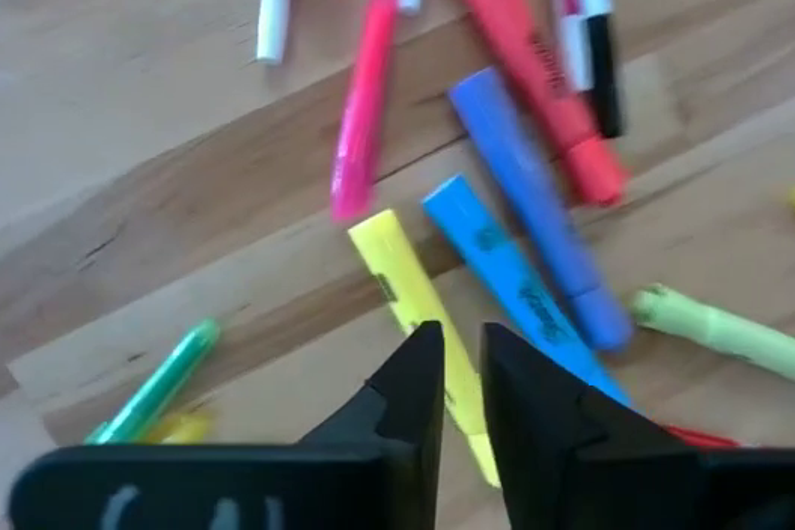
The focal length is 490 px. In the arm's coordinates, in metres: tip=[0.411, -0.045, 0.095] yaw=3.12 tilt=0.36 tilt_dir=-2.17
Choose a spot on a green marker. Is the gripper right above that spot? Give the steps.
Green marker: at (672, 313)
Spot straight below the gripper: (411, 306)
Offset right in the image ≈ 0.107 m
Offset up in the image ≈ -0.006 m
Image right, in the arm's axes = (cos(yaw), sin(yaw)) = (cos(3.12), sin(3.12)) = (-1.000, 0.022)
Image up, in the arm's axes = (-sin(yaw), cos(yaw)) = (-0.022, -1.000)
Move = offset right × image right + offset up × image up = 0.107 × (-1.000, 0.022) + (-0.006) × (-0.022, -1.000) = (-0.107, 0.008) m
New position = tip + move = (0.411, -0.045) + (-0.107, 0.008) = (0.304, -0.037) m
Distance to move = √((-0.107)² + 0.008²) = 0.107 m
Lined up (within 0.02 m)? 0.107 ≥ 0.02, so no
